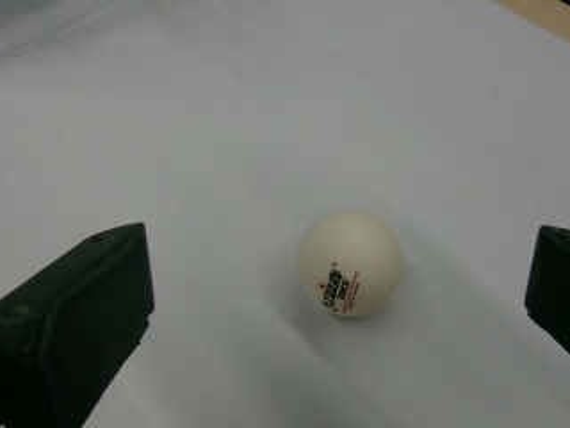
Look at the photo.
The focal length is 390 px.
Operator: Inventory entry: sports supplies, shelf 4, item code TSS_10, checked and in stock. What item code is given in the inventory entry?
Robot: TSS_10
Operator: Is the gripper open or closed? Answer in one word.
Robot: Open
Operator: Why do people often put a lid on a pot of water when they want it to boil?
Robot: The lid keeps heat in, so the water boils sooner.
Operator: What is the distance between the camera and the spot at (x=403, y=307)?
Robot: 6.2 in.
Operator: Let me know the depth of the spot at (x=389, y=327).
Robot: 6.0 in.
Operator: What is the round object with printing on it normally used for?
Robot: It is normally used for playing table tennis.
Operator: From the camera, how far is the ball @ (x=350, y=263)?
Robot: 5.0 in.
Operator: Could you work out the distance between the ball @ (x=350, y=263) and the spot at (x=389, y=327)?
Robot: 1.7 in.
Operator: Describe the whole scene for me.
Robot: A small off-white ball with black and red printing rests on a plain white surface. Dark gripper fingers show at the left and right edges of the photo. A strip of tan can be seen in the top right corner.
